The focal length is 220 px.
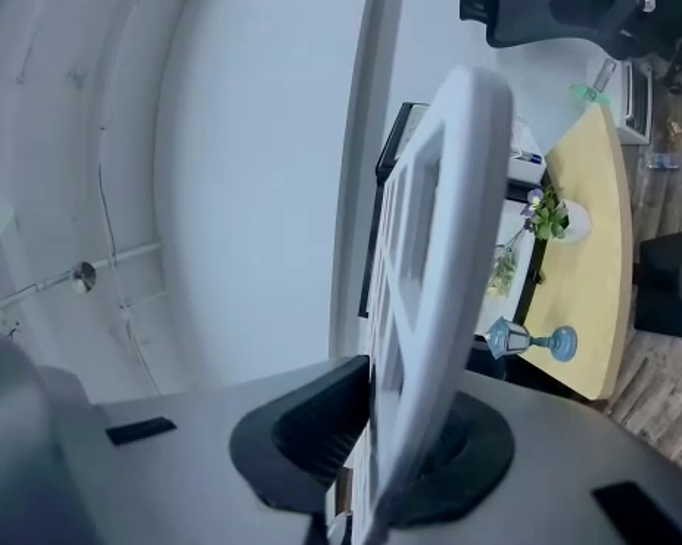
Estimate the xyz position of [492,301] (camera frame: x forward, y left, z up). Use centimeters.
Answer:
(54.5, -42.9, -9.1)

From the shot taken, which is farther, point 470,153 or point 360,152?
point 360,152

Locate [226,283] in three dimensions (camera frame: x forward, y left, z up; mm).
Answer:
(1451, 771, -82)

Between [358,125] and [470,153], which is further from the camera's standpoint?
[358,125]

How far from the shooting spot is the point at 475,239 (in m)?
0.034

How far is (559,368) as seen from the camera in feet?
0.996

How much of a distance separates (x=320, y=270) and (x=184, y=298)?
128.8 centimetres

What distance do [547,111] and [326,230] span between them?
4.122 ft

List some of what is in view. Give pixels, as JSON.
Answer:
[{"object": "shelf", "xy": [426, 308]}]

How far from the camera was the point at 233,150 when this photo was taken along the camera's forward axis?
1.119 m

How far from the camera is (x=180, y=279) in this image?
1621 mm

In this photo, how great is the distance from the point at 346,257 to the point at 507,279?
0.837 m

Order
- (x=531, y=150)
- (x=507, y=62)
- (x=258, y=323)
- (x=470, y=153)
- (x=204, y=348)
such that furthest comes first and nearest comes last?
(x=204, y=348) > (x=258, y=323) > (x=507, y=62) > (x=531, y=150) > (x=470, y=153)

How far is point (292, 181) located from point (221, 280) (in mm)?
846

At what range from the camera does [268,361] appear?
1586mm

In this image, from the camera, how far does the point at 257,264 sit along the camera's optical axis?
1.307 metres

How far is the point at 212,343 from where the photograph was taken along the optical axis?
1756 millimetres

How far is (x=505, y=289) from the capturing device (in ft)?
1.669
